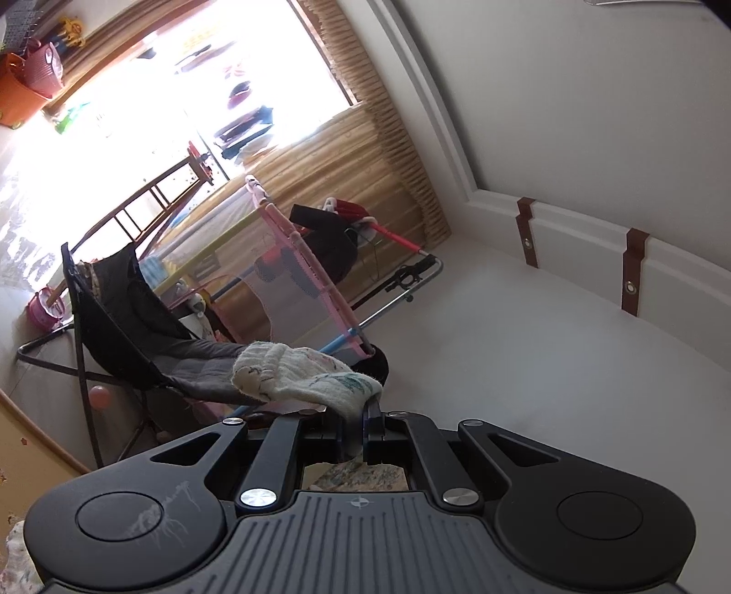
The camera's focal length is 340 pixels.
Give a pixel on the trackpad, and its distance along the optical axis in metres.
No trackpad in view, so I can't say.
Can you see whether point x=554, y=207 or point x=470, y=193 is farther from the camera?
Point x=470, y=193
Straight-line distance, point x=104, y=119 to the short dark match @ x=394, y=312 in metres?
This image doesn't seem to have a short dark match in it.
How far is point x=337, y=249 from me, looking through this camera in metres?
2.03 metres
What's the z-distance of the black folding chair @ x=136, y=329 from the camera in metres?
1.06 metres
